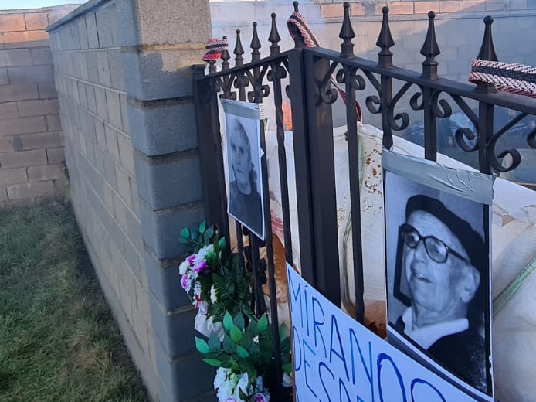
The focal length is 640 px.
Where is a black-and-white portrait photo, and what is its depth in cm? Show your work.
Pixel: (440, 269)
Edge pixels: (422, 160), (462, 387)
Span in pixels = √((462 - 422)² + (387 - 160)²) = 230 px
Physical span ≈ 43.4 cm
Distance = focal length · physical span / span in pixels = 640 · 43.4 / 230 = 120.8 cm
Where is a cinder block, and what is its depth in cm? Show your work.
Pixel: (159, 73)
Edge pixels: (125, 76), (201, 63)
Span in pixels = √((201 - 125)² + (76 - 63)²) = 77 px
Physical span ≈ 25.3 cm
Distance = focal length · physical span / span in pixels = 640 · 25.3 / 77 = 210.3 cm
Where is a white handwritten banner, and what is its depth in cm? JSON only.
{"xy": [385, 399], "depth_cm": 135.1}
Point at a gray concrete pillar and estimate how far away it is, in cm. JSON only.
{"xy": [168, 162], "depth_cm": 216.7}
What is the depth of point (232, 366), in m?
1.918
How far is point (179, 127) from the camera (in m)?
2.155
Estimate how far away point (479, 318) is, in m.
1.159
